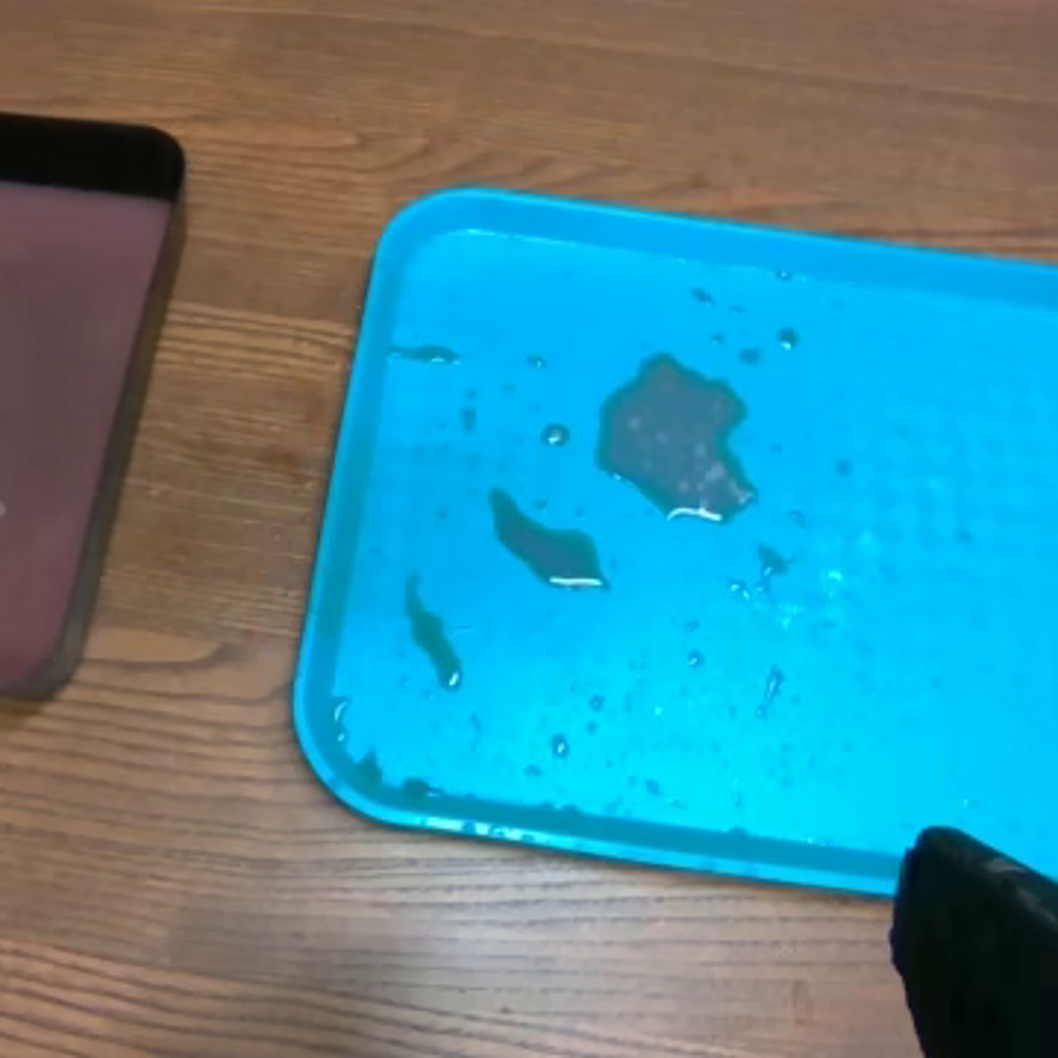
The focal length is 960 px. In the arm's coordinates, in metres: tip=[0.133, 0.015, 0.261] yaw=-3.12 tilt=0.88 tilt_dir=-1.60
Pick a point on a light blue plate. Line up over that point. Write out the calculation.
Light blue plate: at (1021, 662)
Where the gripper would land: (375, 936)
Gap right in the picture ≈ 0.263 m
Gap up in the picture ≈ 0.106 m
Picture right, in the arm's axes = (cos(yaw), sin(yaw)) = (cos(-3.12), sin(-3.12)) = (-1.000, -0.022)
Picture up, in the arm's axes = (-sin(yaw), cos(yaw)) = (0.022, -1.000)
Move = gap right * picture right + gap up * picture up = 0.263 * (-1.000, -0.022) + 0.106 * (0.022, -1.000) = (-0.261, -0.112) m
Target = tip + move = (0.133, 0.015) + (-0.261, -0.112) = (-0.128, -0.097) m
Distance to move = sqrt((-0.261)^2 + (-0.112)^2) = 0.284 m
Lined up already (within 0.02 m)? 0.284 >= 0.02, so no
